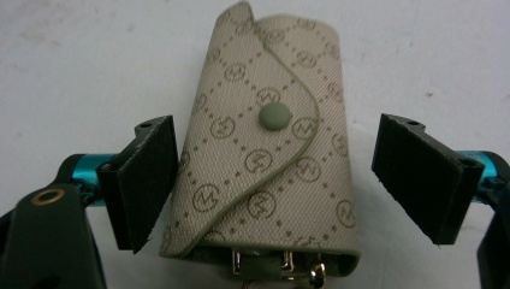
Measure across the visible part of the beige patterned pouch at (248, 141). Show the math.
Physical size ≈ 5.8 cm
Endpoints: (189, 127), (348, 166)
Size in the image = √((348 - 189)² + (166 - 127)²) = 164 px
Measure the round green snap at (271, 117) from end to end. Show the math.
Physical size ≈ 1.0 cm
Endpoints: (261, 123), (289, 109)
Size in the image = √((289 - 261)² + (123 - 109)²) = 31 px
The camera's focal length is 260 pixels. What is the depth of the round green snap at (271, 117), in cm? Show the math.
Depth = focal length × physical size / size in the image = 260 × 1.0 / 31 = 8.4 cm
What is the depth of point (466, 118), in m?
0.115
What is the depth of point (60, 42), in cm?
14.7
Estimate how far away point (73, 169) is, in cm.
7.6
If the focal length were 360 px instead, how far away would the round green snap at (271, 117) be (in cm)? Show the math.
Depth = focal length × physical size / size in the image = 360 × 1.0 / 31 = 11.6 cm
